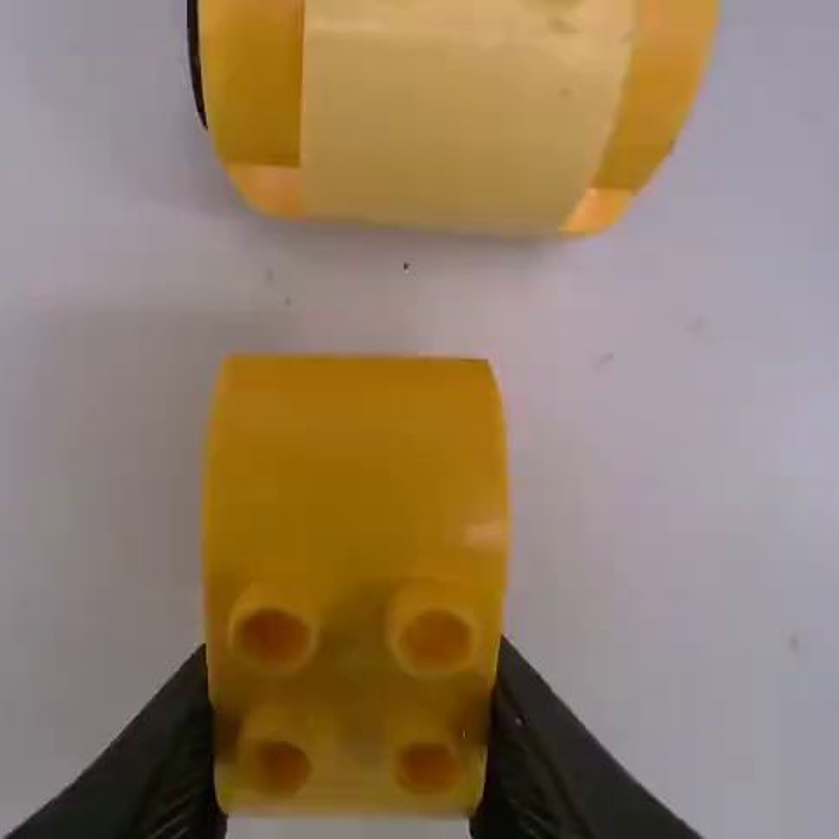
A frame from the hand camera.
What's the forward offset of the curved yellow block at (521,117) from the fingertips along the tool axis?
0.7 centimeters.
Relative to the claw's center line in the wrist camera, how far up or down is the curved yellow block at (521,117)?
7.0 centimeters up.
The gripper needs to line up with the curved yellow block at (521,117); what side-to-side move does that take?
1.7 centimeters right.
